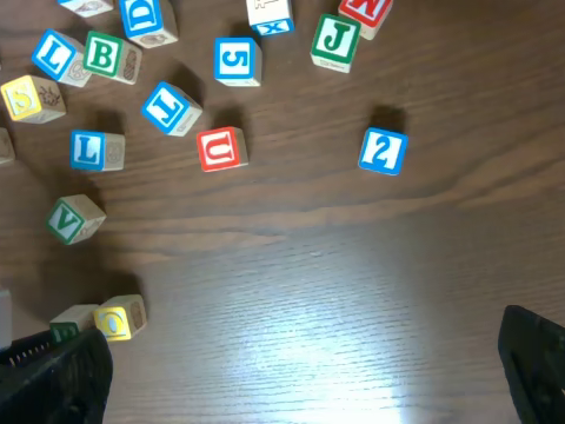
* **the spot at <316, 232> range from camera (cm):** 32.1
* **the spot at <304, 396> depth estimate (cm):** 34.5
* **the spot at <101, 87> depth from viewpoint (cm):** 33.2
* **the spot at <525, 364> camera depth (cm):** 8.3
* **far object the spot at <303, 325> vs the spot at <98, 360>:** spot at <303, 325>
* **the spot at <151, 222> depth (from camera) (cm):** 34.3
